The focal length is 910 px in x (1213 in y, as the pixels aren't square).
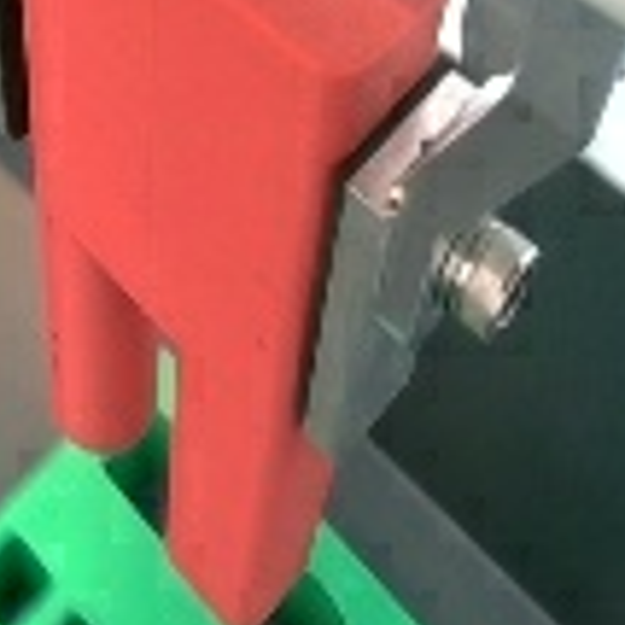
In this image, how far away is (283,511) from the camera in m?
0.158

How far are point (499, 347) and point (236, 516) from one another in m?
0.281

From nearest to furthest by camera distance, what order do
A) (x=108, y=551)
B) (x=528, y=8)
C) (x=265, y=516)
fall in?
(x=528, y=8) → (x=265, y=516) → (x=108, y=551)

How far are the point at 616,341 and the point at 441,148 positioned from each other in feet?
0.994

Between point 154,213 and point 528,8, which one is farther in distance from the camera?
point 154,213

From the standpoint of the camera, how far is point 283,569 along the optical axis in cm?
17.5

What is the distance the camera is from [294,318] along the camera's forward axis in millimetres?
125

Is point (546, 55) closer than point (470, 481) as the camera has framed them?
Yes

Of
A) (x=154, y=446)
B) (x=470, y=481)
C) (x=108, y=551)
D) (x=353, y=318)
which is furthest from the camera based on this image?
(x=470, y=481)

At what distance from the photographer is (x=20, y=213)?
50.9 cm

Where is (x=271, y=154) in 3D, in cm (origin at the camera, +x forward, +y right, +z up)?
(11.2, -0.5, 1.4)

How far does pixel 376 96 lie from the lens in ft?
0.356

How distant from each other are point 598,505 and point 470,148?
0.343 m

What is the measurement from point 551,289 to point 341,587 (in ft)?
0.411

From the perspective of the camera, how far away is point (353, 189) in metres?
0.108

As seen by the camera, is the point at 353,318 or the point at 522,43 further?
the point at 353,318

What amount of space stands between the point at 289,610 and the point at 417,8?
13.04 inches

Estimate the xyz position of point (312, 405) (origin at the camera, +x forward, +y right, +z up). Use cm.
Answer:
(13.4, 0.0, -1.0)

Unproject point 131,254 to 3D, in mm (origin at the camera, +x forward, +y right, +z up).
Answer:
(142, -28, 7)

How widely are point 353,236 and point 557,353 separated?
31.0 cm

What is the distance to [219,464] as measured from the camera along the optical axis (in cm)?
15.1

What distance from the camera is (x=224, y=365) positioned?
138mm

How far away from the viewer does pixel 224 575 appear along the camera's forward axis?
0.551ft
